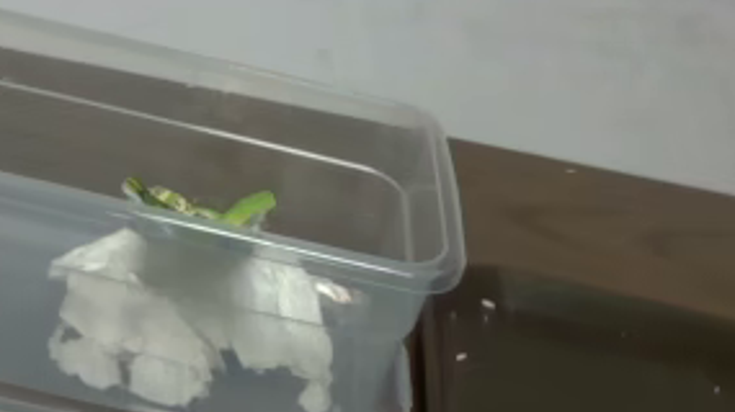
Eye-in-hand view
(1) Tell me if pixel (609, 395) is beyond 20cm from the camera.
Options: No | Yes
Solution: Yes
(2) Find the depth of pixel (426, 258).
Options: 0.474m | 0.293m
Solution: 0.293m
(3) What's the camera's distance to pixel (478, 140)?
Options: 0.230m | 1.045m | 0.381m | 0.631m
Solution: 0.631m
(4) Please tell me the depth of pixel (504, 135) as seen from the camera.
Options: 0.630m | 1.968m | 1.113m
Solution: 0.630m
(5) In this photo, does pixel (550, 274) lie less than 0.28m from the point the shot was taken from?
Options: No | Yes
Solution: No
